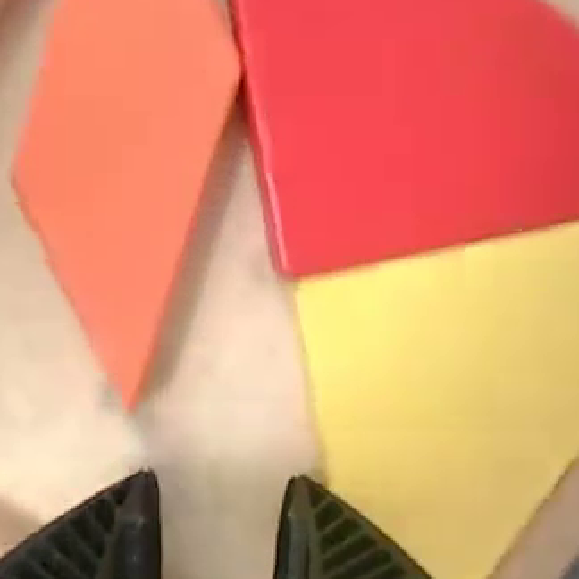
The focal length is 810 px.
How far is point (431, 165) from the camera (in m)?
0.113
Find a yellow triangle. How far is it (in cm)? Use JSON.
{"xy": [494, 356], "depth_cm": 11.8}
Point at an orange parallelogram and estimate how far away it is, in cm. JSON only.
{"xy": [122, 142], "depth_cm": 11.1}
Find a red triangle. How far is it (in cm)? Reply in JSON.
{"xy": [440, 88], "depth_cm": 11.1}
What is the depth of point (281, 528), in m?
0.113
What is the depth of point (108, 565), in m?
0.104
